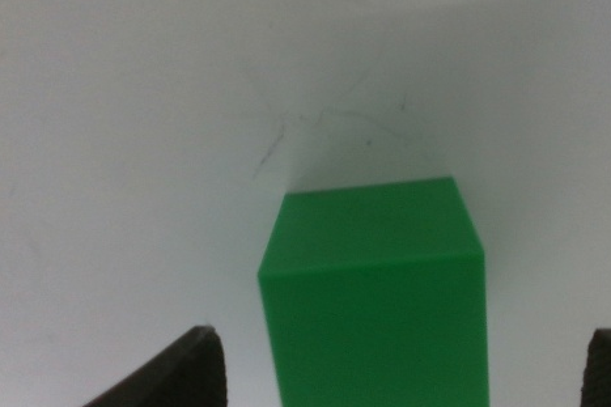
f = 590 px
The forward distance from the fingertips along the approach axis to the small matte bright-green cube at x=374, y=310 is 0.010 metres.
